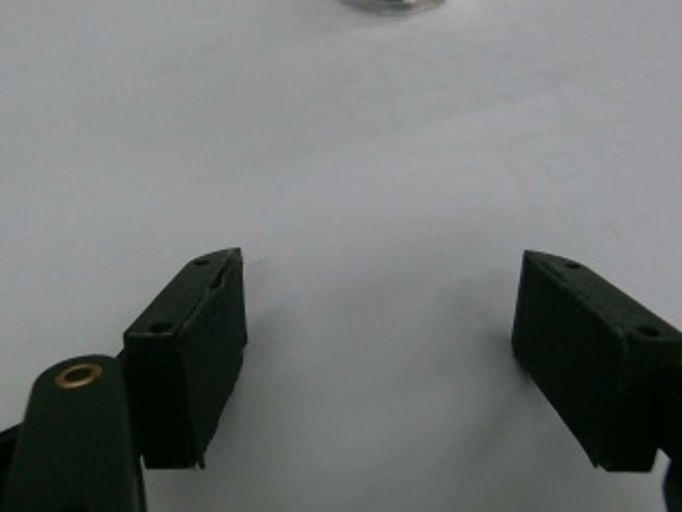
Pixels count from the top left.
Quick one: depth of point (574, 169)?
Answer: 13.8 cm.
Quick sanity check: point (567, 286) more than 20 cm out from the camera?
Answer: No.
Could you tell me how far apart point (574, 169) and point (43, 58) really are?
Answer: 18.4 cm.
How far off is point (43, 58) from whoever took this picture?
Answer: 16.4 cm.
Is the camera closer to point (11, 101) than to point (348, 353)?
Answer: No.
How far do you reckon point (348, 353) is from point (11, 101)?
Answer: 14.1 cm.
